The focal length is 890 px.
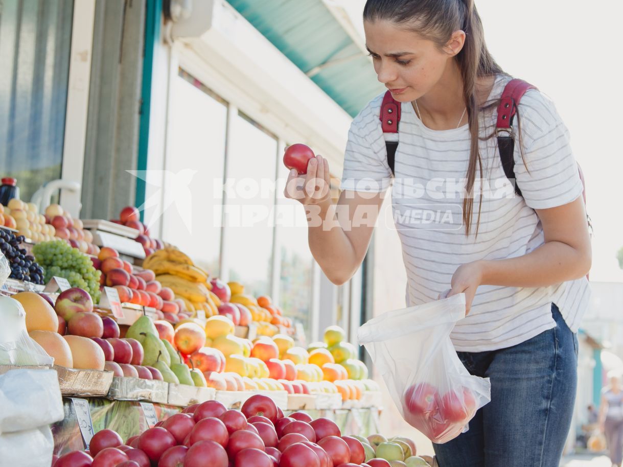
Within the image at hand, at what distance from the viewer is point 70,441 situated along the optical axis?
97.2 inches

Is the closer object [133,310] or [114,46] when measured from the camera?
[133,310]

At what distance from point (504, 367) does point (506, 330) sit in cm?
8

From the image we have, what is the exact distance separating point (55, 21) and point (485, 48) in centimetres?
417

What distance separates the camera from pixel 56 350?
2.70 meters

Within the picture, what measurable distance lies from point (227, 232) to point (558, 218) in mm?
6216

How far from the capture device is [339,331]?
6.25 metres

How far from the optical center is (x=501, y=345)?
203 cm

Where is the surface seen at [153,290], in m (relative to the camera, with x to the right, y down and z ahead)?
(-0.81, 0.29, 4.61)

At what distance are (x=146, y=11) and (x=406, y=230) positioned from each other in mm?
4491

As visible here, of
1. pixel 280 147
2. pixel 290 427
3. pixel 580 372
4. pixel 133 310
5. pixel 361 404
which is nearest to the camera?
pixel 290 427

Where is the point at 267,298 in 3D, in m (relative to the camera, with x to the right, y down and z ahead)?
(-0.31, 0.45, 6.21)

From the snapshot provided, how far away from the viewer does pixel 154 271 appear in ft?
17.1

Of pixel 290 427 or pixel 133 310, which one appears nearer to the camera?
pixel 290 427

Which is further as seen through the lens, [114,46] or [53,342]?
[114,46]

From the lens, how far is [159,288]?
466 centimetres

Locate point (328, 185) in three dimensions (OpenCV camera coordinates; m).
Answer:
(0.04, -0.11, 1.98)

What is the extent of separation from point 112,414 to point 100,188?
342 cm

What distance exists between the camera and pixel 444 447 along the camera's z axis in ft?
7.17

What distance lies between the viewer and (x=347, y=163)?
7.59 feet

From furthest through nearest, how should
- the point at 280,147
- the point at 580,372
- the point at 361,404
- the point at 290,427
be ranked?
the point at 580,372 > the point at 280,147 > the point at 361,404 > the point at 290,427

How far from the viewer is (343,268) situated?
224 cm

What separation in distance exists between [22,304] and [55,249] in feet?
3.21
